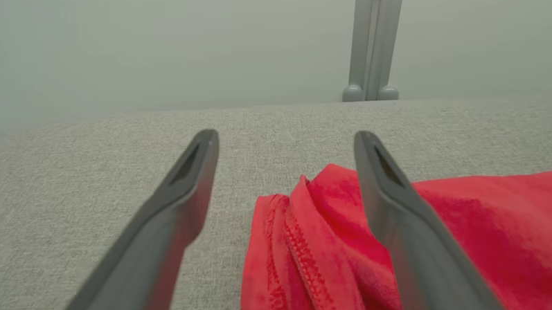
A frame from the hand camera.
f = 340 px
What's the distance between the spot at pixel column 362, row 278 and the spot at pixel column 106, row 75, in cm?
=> Roughly 63.6 centimetres in a straight line.
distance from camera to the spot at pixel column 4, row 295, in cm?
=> Its depth is about 18.5 centimetres.
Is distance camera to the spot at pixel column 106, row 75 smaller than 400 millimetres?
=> No
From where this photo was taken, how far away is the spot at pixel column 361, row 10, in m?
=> It's about 0.575 metres away.
